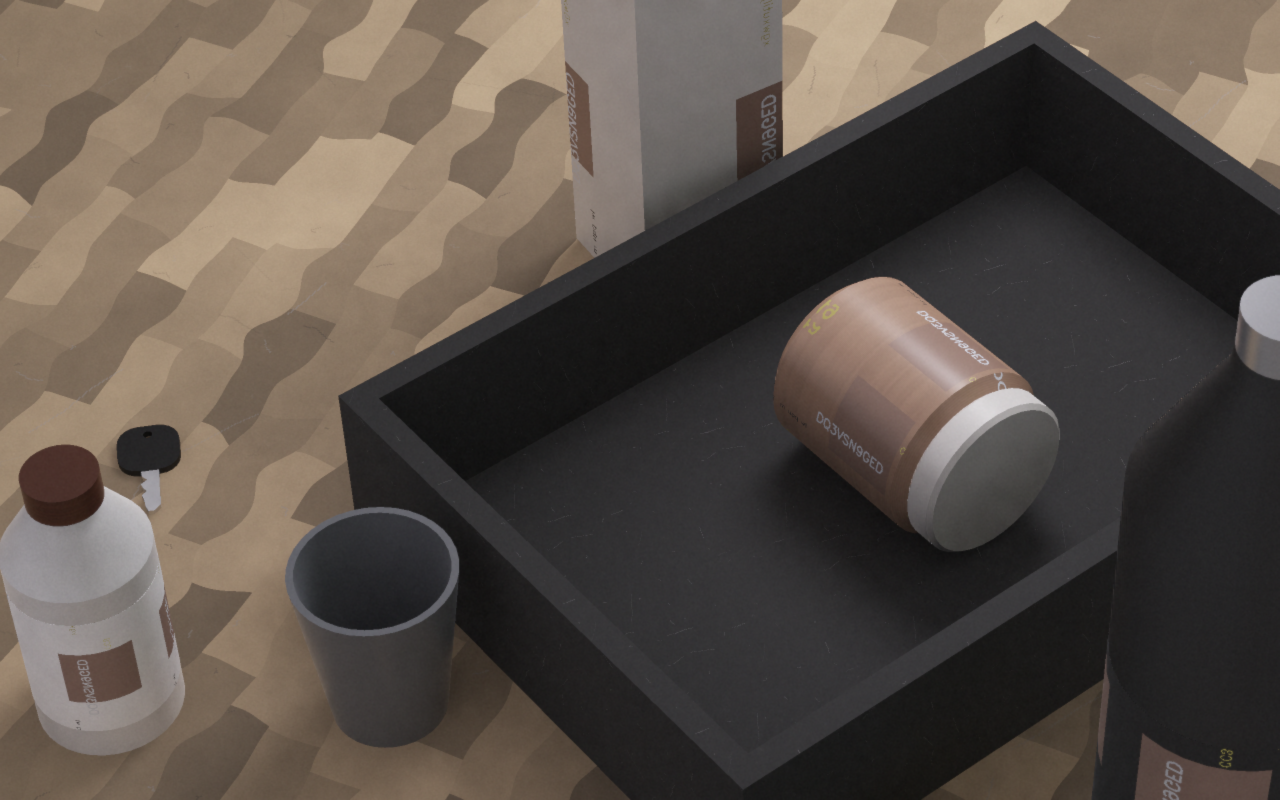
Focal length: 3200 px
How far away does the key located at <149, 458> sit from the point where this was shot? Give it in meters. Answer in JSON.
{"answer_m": 1.4}
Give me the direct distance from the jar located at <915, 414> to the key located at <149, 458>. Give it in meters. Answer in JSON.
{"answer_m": 0.3}
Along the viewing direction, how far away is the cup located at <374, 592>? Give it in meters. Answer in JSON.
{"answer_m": 1.3}
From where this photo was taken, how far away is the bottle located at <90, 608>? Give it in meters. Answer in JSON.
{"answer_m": 1.2}
